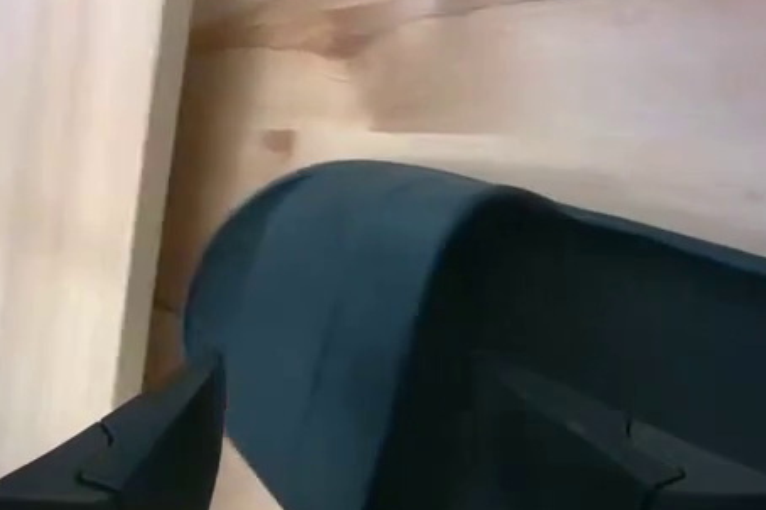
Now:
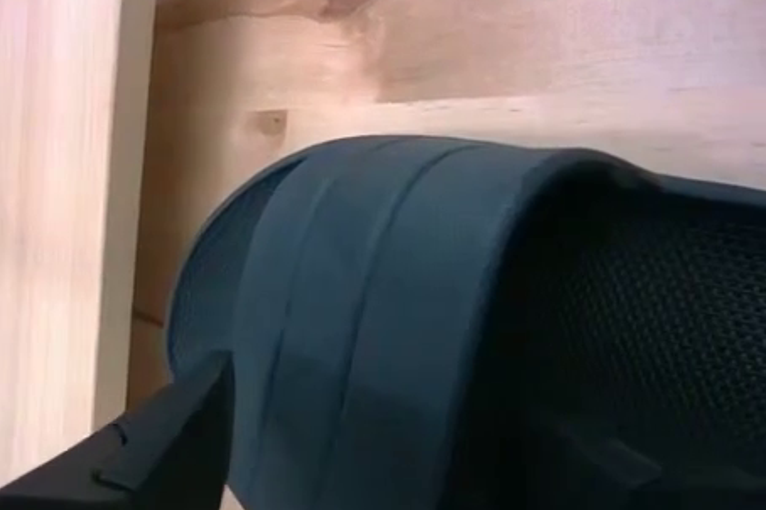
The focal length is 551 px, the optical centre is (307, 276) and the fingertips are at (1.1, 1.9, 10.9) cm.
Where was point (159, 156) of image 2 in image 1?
[183, 161]
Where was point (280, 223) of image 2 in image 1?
[282, 230]
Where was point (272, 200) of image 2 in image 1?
[278, 209]
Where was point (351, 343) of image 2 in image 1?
[327, 335]
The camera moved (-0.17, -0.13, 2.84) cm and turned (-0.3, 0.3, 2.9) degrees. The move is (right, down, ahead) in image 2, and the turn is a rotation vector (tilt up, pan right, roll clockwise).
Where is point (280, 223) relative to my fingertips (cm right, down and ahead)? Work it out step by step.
In image 1: (282, 230)
Lens distortion: small
With the camera's turn undone = (282, 230) rotated by (0.3, -0.3, -2.9) degrees = (277, 228)
Parallax in y = 228 − 223 = 5 px, too small to triangulate
Depth by eye ≈ 11.1 cm
Right of the camera = (x − centre x) × depth / focal length = (280 − 307) × 11.1 / 551 = -0.5 cm
Down from the camera = (y − centre y) × depth / focal length = (223 − 276) × 11.1 / 551 = -1.1 cm
Offset = (right, down, depth) − fingertips = (-0.5, -1.1, 11.1) − (1.1, 1.9, 10.9) = (-1.6, -3.0, 0.2) cm
Between the fingers? no
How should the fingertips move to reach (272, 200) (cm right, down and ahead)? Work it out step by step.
In image 1: (278, 209)
Lens distortion: small
With the camera's turn undone = (278, 209) rotated by (0.3, -0.3, -2.9) degrees = (272, 208)
Parallax in y = 208 − 200 = 8 px, too small to triangulate
Depth by eye ≈ 11.8 cm
Right of the camera = (x − centre x) × depth / focal length = (272 − 307) × 11.8 / 551 = -0.7 cm
Down from the camera = (y − centre y) × depth / focal length = (200 − 276) × 11.8 / 551 = -1.6 cm
Offset = (right, down, depth) − fingertips = (-0.7, -1.6, 11.8) − (1.1, 1.9, 10.9) = (-1.8, -3.5, 0.9) cm
Between the fingers? no
